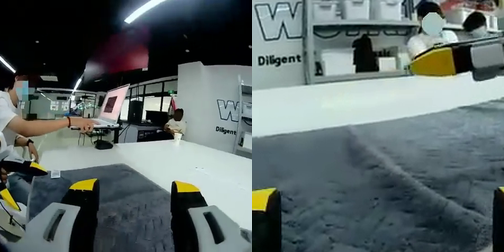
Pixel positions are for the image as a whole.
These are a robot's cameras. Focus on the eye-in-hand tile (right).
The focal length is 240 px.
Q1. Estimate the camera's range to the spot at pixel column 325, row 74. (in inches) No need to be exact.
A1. 94 in.

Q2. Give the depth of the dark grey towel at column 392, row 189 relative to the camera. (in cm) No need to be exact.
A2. 21 cm.

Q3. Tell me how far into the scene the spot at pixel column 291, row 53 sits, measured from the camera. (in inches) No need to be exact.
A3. Approximately 105 in.

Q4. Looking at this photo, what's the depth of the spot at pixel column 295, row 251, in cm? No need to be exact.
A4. About 14 cm from the camera.

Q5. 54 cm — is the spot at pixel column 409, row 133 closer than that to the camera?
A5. yep

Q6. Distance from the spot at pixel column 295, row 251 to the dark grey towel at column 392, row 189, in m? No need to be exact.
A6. Close to 0.10 m.

